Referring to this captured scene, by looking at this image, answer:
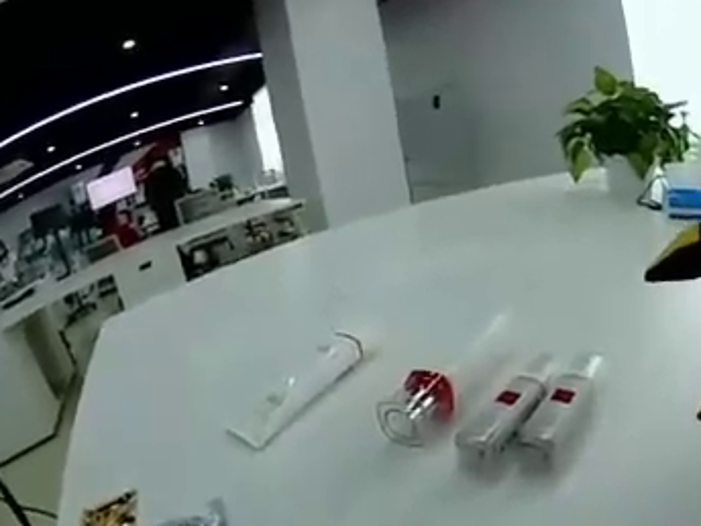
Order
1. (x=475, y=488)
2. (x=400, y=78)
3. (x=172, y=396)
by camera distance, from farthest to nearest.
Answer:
1. (x=400, y=78)
2. (x=172, y=396)
3. (x=475, y=488)

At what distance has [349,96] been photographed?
283.4cm

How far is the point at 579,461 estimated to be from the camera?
23.3 centimetres

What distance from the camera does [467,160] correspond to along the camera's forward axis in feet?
10.82

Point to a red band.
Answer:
(418, 398)

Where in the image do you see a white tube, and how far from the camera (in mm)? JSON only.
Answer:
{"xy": [298, 388], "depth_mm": 402}

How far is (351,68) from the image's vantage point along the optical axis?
2.79 meters

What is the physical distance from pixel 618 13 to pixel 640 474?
277.5 centimetres

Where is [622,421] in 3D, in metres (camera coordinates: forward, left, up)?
(0.255, -0.200, -0.110)

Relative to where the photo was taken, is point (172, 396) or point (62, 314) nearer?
point (172, 396)

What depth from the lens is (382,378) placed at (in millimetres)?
407

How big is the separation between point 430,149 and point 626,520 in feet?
12.00

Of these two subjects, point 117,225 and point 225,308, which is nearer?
point 225,308

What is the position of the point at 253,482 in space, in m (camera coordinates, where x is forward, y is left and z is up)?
(0.301, 0.082, -0.166)

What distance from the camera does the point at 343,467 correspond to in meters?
0.29

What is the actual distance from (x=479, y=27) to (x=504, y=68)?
1.334ft

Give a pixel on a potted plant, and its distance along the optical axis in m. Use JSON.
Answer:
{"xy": [628, 123], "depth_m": 0.909}

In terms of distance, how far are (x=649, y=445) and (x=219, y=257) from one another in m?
4.51

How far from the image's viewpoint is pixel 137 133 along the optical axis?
5271mm

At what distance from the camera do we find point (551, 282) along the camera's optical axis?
539 mm
